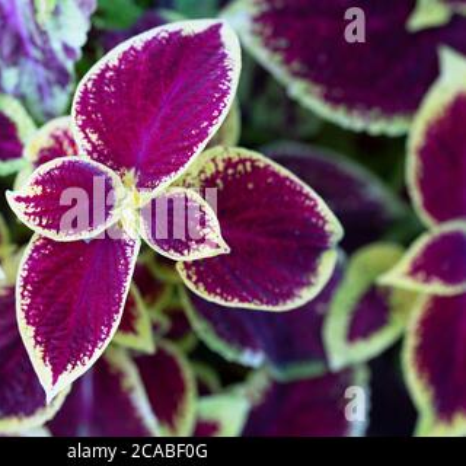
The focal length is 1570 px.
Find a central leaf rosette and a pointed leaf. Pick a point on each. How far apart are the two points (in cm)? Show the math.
Central leaf rosette: at (156, 201), depth ≈ 50.5 cm
Pointed leaf: at (158, 101), depth ≈ 50.5 cm
Offset in the image plane ≈ 3.2 cm
Depth offset = 50.5 - 50.5 = 0.0 cm
Total distance = √(offset in the image plane² + depth offset²) = √(3.2² + 0.0²) = 3.2 cm
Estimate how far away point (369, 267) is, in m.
0.614
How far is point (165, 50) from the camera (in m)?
0.503
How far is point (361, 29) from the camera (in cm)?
59.8
